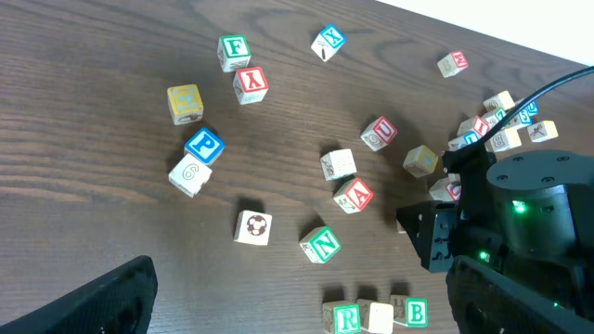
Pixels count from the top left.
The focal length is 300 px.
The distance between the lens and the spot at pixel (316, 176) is 0.378 metres.
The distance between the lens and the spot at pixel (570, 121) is 0.627 metres.
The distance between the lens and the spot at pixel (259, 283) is 0.320 metres.
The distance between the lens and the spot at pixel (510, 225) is 0.208 metres.
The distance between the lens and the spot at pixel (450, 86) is 0.516 metres.
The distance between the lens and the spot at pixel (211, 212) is 0.321 metres.
